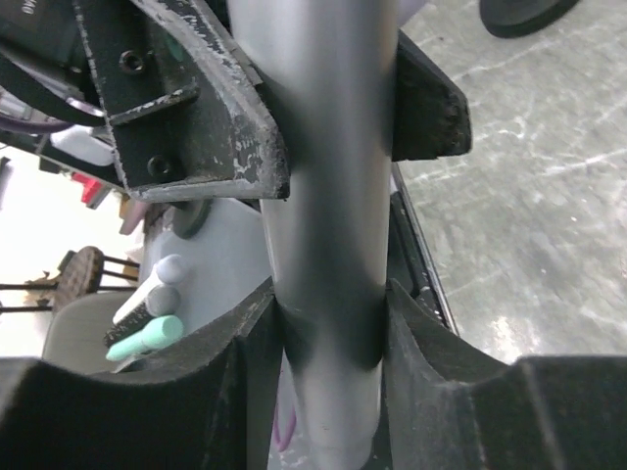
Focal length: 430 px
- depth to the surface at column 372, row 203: 98 millimetres
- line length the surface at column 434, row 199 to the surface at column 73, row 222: 2604 millimetres
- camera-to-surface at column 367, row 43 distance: 79 millimetres
